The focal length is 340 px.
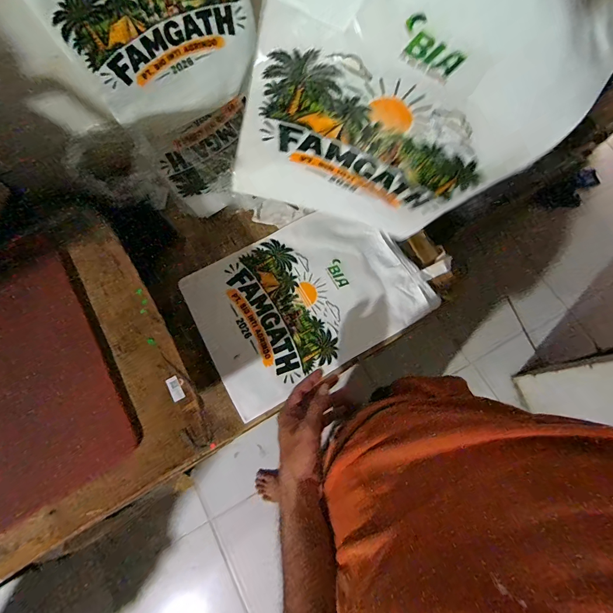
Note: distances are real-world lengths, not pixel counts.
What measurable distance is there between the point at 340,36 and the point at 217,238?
46.4 centimetres

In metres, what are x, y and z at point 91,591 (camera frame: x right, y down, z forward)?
(-0.764, 1.014, 1.203)

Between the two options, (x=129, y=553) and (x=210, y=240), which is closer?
(x=210, y=240)

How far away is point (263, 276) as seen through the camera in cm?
68.2

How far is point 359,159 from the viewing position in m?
0.433

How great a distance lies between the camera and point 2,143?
0.541 meters

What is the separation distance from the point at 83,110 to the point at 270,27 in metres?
0.485

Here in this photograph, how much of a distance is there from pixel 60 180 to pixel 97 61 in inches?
8.16

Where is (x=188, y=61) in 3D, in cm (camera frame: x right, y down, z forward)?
(-21.2, -44.0, 61.3)

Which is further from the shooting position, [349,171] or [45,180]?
[45,180]

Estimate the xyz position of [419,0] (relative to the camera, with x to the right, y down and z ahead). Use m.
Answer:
(0.088, -0.238, 0.268)

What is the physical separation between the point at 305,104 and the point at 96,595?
5.490ft

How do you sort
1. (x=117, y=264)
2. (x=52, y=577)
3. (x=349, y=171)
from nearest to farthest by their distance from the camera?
(x=349, y=171)
(x=117, y=264)
(x=52, y=577)

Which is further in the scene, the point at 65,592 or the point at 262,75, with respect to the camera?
the point at 65,592

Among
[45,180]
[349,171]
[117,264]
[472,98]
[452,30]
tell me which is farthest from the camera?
[45,180]

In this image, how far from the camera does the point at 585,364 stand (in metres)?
1.054

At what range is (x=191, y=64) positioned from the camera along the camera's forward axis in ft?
2.040

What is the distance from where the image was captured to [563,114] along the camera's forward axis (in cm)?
31.6

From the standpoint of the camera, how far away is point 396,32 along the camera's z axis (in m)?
0.293

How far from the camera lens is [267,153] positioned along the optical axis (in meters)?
0.498

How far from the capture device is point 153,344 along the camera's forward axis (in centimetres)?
48.0

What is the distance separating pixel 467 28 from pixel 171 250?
1.893ft

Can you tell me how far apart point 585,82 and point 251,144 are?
0.369 m
